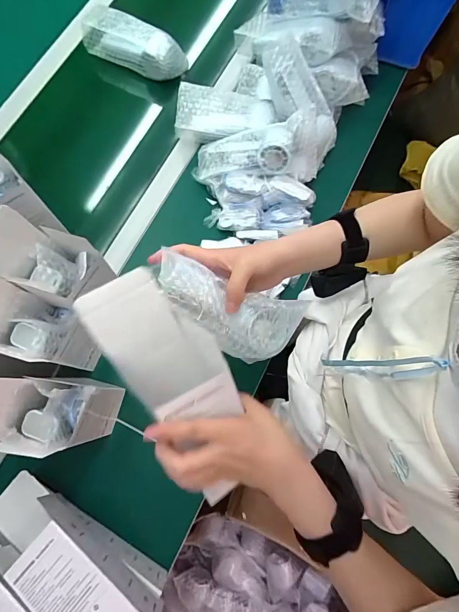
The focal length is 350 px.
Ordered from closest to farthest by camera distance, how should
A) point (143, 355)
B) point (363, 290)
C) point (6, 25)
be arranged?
1. point (143, 355)
2. point (363, 290)
3. point (6, 25)

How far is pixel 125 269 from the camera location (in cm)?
60.5

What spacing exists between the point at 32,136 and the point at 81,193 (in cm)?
23.4

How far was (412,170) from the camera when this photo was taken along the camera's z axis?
138.5 cm

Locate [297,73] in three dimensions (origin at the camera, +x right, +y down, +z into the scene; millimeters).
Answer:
(117, -402, 598)

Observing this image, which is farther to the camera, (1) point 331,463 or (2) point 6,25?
(2) point 6,25

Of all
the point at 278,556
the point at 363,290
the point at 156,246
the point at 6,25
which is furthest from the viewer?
the point at 6,25

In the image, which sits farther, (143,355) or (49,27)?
(49,27)

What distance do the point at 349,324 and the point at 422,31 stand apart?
61.5cm

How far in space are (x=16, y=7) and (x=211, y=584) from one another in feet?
5.373

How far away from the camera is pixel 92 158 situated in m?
0.987

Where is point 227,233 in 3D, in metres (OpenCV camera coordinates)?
(-0.004, -0.132, 0.629)

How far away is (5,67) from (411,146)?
1.505m

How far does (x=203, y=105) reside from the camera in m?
0.619

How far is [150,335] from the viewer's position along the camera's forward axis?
1.067 ft

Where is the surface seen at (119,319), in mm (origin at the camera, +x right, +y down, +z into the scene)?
(-98, 12, 310)

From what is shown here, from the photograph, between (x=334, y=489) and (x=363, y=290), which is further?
(x=363, y=290)

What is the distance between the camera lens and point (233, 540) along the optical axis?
83.0 cm

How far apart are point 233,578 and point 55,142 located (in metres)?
1.130

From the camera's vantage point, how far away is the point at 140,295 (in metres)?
0.306

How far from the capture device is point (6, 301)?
39.1 cm

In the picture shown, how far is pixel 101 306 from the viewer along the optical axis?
0.980ft

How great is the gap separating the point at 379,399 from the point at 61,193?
1.025 m
